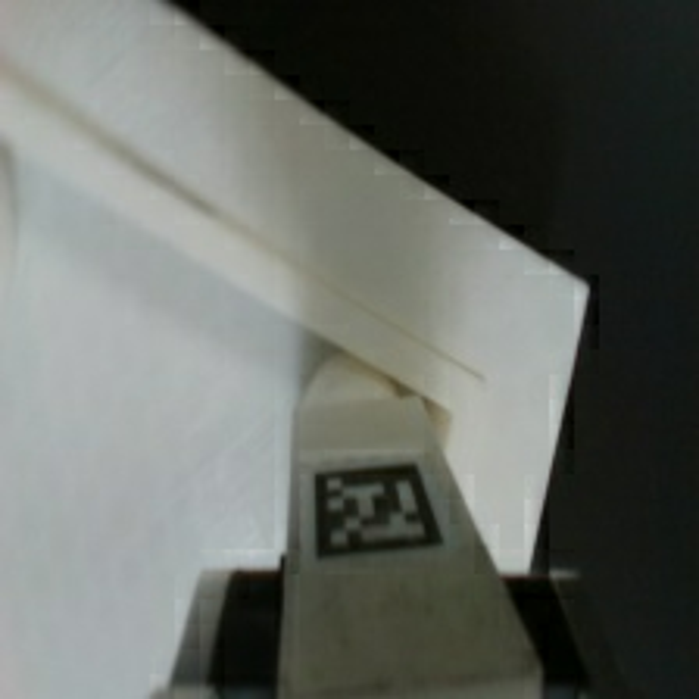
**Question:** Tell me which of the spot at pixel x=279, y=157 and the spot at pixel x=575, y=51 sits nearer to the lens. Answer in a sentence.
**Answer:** Of the spot at pixel x=279, y=157 and the spot at pixel x=575, y=51, the shallower in depth is the spot at pixel x=279, y=157.

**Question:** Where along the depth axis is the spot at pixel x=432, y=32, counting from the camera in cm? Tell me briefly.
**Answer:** The depth of the spot at pixel x=432, y=32 is 13.8 cm.

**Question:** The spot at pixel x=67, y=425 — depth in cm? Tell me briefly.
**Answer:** The depth of the spot at pixel x=67, y=425 is 14.1 cm.

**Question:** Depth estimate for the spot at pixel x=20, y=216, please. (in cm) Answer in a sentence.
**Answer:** The distance from the camera to the spot at pixel x=20, y=216 is 13.3 cm.

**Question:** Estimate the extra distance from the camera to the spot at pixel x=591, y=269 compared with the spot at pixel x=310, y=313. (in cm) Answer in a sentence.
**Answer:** From the viewpoint, the spot at pixel x=591, y=269 is farther than the spot at pixel x=310, y=313 by approximately 3.1 cm.

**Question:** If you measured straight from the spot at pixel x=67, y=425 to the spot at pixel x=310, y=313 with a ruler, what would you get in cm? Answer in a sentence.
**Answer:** The distance from the spot at pixel x=67, y=425 to the spot at pixel x=310, y=313 is 7.7 cm.

